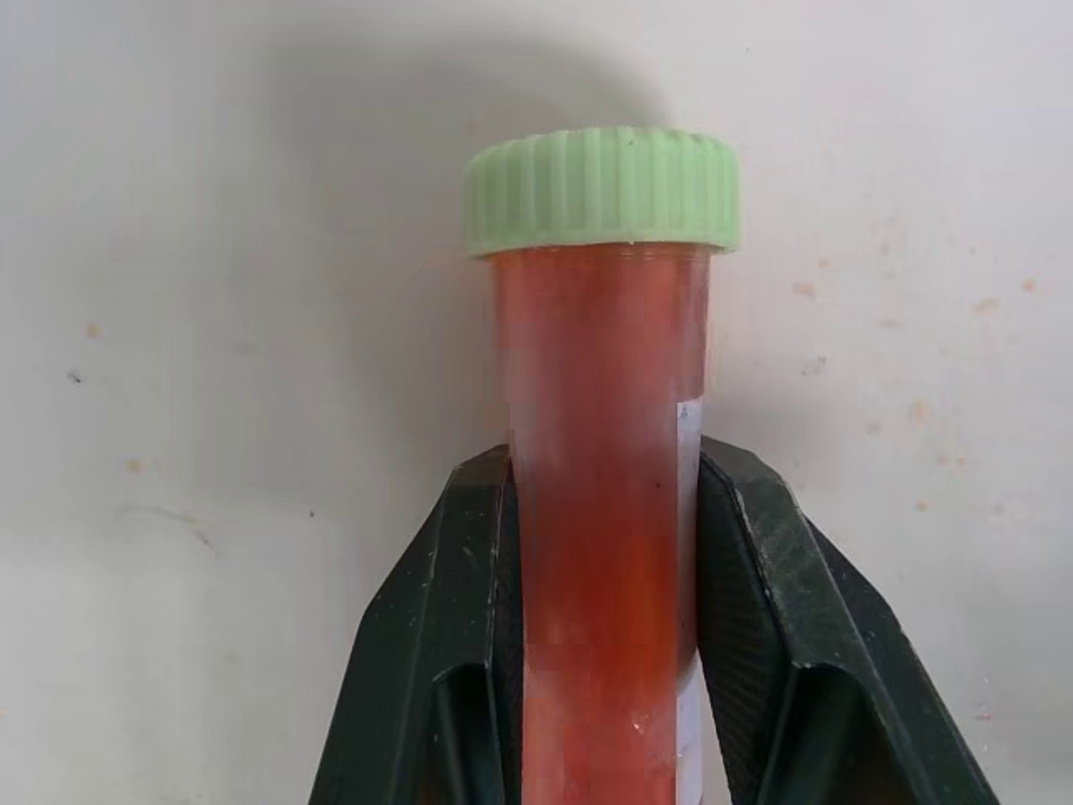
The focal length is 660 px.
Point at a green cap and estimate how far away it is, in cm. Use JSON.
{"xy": [604, 190], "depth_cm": 7.1}
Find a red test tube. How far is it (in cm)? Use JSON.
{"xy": [604, 505], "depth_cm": 7.8}
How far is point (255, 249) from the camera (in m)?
0.10
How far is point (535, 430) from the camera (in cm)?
8.0
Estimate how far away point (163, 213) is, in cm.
9.8
